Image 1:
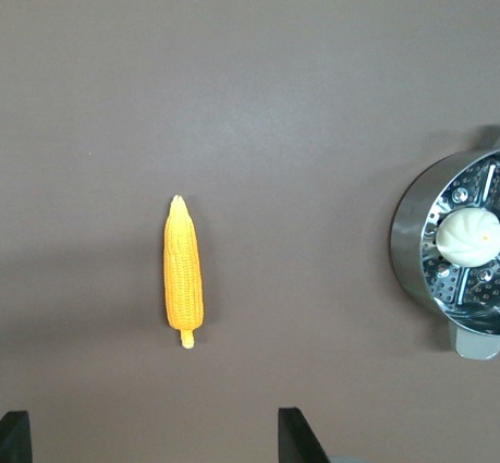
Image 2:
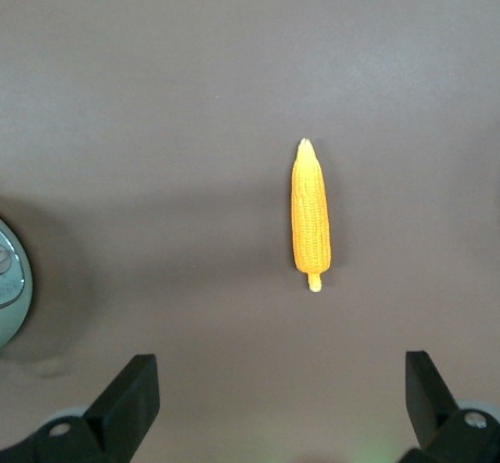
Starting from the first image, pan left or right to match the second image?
left
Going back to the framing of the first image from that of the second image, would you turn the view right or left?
right
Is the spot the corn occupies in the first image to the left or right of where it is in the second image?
left
